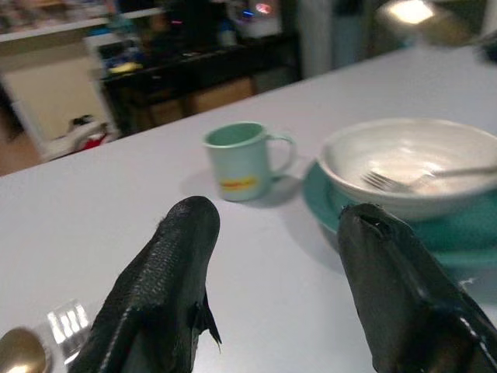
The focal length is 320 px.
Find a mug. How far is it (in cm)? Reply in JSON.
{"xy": [245, 159], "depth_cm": 35.9}
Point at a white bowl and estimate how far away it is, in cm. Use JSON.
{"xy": [411, 155], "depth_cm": 33.5}
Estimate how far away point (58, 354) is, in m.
0.242
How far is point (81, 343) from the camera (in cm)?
24.7
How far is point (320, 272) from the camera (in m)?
0.277
